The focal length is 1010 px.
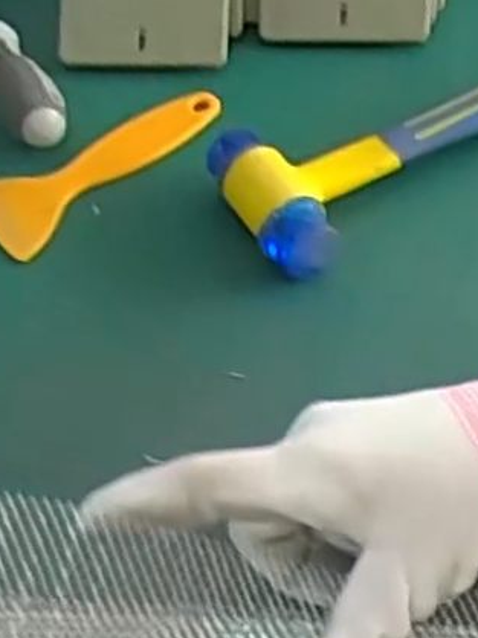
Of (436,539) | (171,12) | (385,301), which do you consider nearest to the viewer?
(436,539)

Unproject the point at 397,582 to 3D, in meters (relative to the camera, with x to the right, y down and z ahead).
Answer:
(0.046, 0.077, 0.287)

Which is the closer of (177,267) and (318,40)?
(177,267)

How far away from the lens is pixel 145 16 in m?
0.53

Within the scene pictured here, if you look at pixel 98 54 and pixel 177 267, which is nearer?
pixel 177 267

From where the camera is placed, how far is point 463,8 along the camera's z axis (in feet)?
1.77

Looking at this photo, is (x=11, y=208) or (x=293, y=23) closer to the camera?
(x=11, y=208)

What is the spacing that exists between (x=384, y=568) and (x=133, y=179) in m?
0.25

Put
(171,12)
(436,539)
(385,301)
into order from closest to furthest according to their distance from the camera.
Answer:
1. (436,539)
2. (385,301)
3. (171,12)

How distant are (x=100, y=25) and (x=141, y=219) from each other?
122 mm

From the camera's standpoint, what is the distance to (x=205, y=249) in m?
0.45

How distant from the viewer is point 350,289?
1.417 ft

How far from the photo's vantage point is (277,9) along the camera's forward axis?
0.53 m

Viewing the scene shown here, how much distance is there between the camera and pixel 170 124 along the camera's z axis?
0.50 meters

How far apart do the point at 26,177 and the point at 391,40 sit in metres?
0.20

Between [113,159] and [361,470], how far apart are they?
25.3 cm

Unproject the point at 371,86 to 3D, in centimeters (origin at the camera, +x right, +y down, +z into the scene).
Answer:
(6.8, -11.8, 53.0)

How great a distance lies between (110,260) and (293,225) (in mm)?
86

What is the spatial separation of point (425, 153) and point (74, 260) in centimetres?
16.3

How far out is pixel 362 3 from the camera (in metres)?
0.52

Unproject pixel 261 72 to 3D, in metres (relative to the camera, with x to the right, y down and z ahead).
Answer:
(0.012, -0.124, 0.533)

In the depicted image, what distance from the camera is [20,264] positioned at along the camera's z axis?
45.8 centimetres

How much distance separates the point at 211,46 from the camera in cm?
52.6
